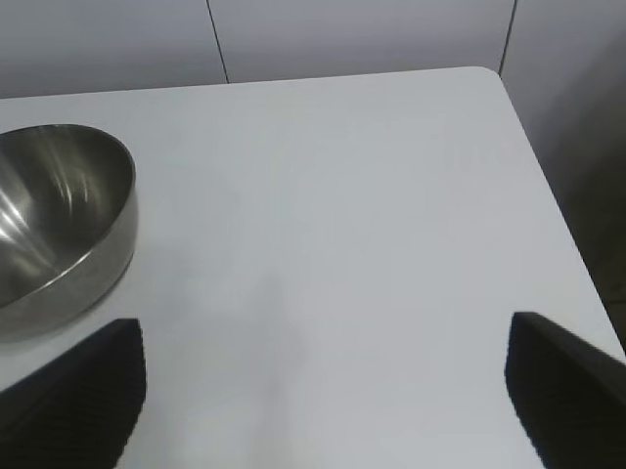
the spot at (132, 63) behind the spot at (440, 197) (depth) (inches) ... 5
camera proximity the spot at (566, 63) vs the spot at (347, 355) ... spot at (347, 355)
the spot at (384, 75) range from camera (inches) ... 22
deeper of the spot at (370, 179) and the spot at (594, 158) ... spot at (594, 158)
